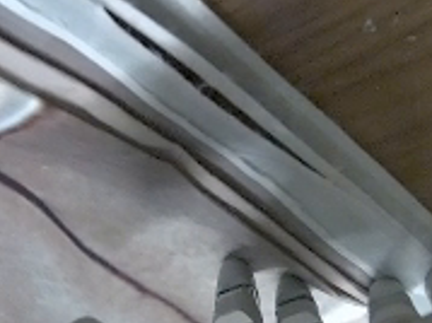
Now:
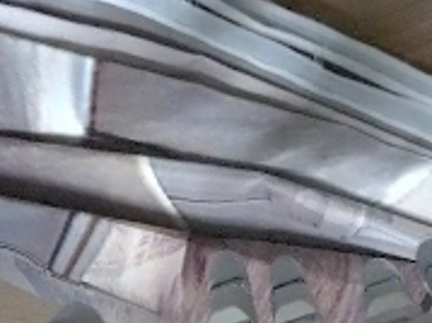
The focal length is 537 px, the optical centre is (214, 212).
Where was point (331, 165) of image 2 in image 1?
hidden
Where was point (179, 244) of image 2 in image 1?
out of view
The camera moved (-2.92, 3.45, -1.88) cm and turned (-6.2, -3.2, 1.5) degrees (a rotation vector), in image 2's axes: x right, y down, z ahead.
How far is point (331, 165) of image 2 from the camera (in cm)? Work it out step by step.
Same point in image 1: hidden, so can't triangulate
Depth by eye: about 25.2 cm
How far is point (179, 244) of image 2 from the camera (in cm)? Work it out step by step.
Same point in image 1: out of view, so can't triangulate
Depth by eye: about 29.6 cm
